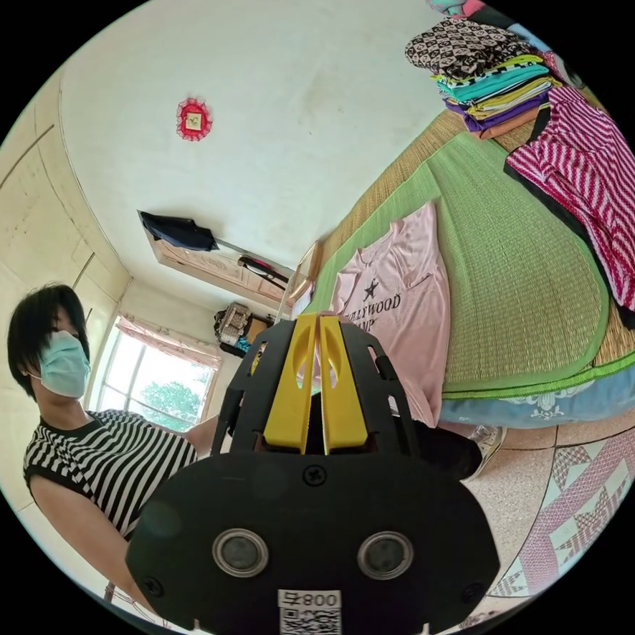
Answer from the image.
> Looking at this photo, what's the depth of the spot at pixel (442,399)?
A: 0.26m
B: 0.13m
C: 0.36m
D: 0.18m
A
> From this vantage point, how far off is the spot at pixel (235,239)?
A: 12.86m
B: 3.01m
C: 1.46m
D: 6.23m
C
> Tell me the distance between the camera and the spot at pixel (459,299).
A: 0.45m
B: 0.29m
B
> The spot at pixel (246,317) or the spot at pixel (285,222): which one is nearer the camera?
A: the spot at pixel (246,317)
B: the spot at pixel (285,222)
B
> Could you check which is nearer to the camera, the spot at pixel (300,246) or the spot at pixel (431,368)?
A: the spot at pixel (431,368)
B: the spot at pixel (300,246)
A
